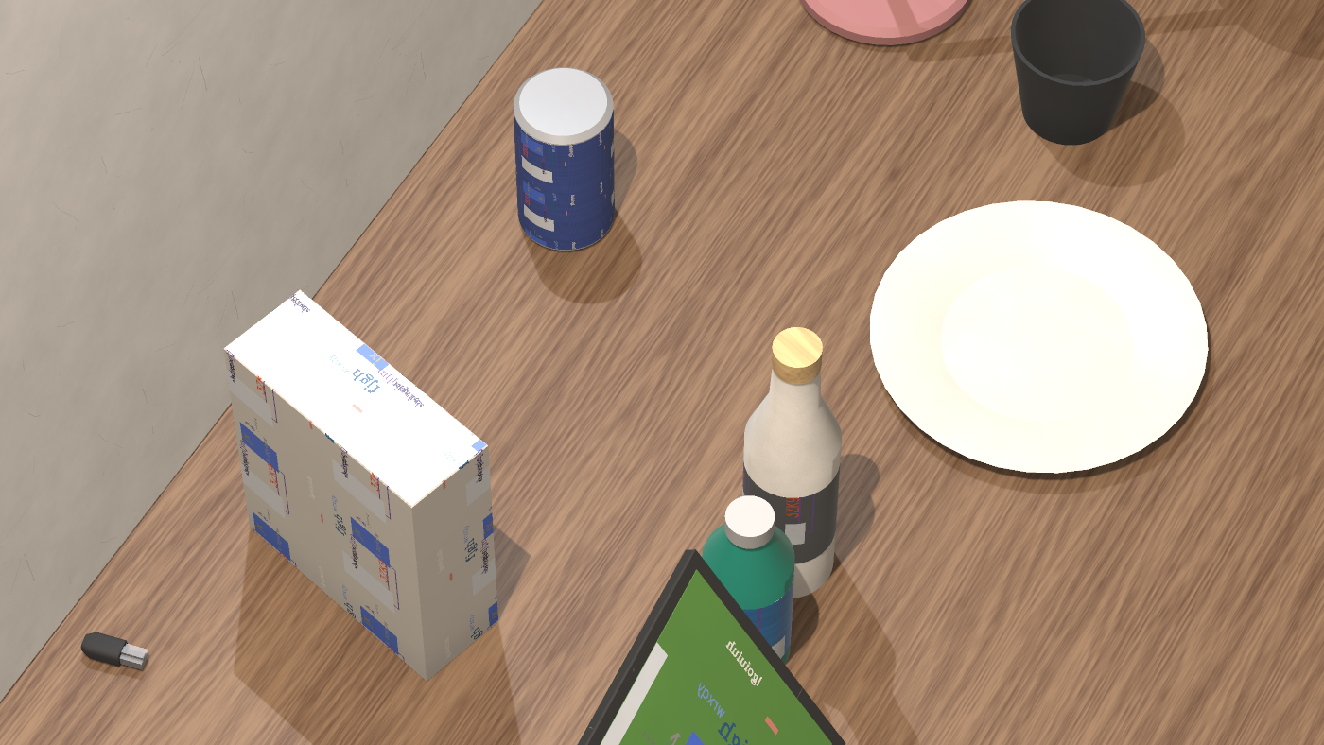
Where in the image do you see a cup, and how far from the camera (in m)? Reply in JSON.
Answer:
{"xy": [1074, 64], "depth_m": 2.812}

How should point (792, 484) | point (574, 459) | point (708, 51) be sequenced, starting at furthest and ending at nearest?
1. point (708, 51)
2. point (574, 459)
3. point (792, 484)

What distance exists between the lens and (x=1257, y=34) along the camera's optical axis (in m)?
2.845

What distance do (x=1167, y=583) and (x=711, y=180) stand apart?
43.8 centimetres

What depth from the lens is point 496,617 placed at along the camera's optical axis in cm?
255.1

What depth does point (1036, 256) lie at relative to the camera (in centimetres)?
272.1

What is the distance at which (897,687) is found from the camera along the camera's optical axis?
252.9 cm

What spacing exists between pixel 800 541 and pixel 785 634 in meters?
0.059

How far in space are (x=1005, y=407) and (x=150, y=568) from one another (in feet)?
1.864

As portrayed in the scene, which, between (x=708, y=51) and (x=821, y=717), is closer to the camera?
(x=821, y=717)

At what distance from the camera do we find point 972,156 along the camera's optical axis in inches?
109.45

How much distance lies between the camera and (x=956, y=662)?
2.540 m

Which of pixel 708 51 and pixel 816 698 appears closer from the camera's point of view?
pixel 816 698

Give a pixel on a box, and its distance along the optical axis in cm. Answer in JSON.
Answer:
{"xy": [364, 483], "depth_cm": 240.4}

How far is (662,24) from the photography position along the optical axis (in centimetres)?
285.0

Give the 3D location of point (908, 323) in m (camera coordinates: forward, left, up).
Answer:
(2.682, -0.164, 0.032)

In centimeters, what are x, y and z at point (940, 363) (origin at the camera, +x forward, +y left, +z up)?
(267.0, -18.5, 0.6)

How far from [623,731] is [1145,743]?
0.365 metres

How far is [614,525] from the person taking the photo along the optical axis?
2.601m
